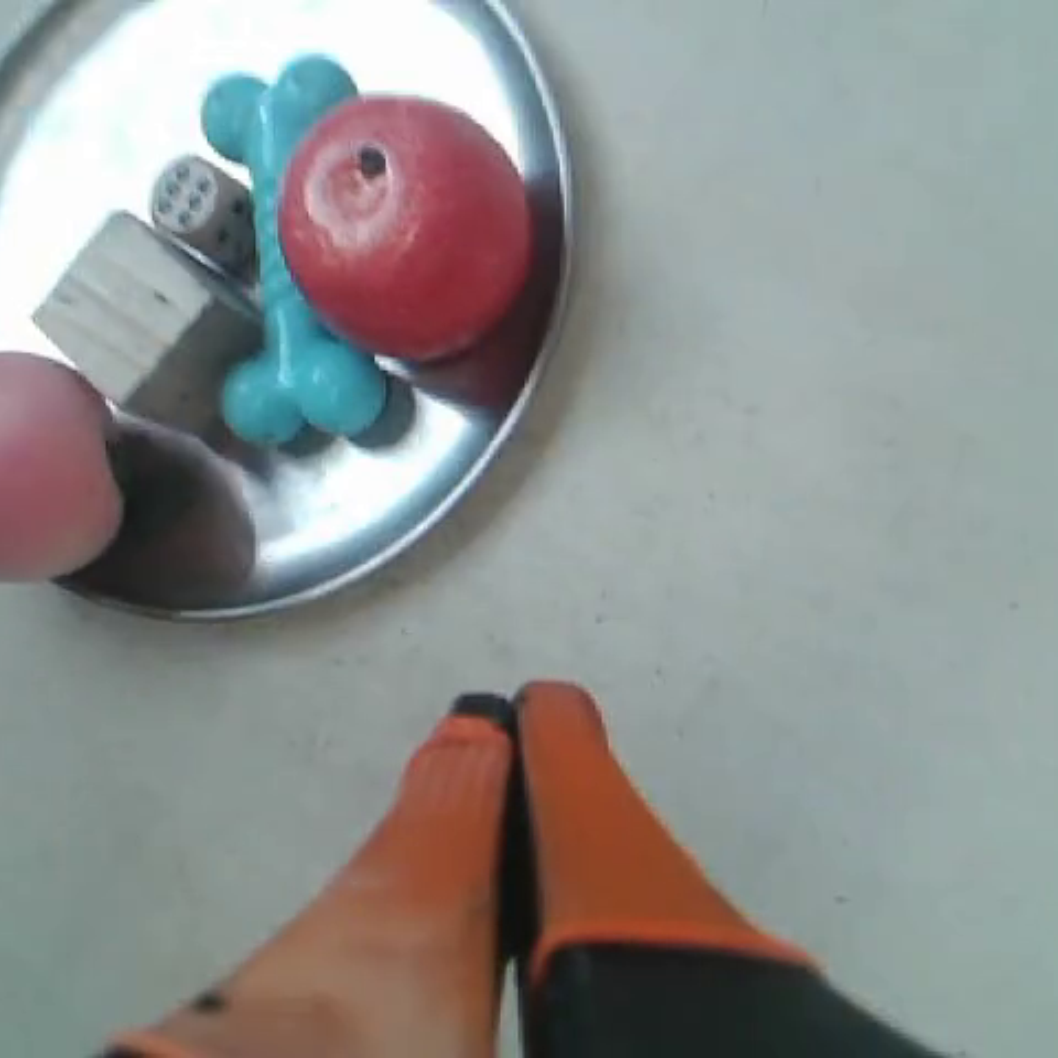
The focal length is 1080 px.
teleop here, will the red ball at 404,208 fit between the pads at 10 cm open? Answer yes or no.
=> yes
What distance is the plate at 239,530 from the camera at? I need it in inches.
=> ~15.4 in
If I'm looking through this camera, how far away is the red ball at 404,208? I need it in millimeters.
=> ~316 mm
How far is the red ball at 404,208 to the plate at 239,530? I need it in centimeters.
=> ~14.0 cm
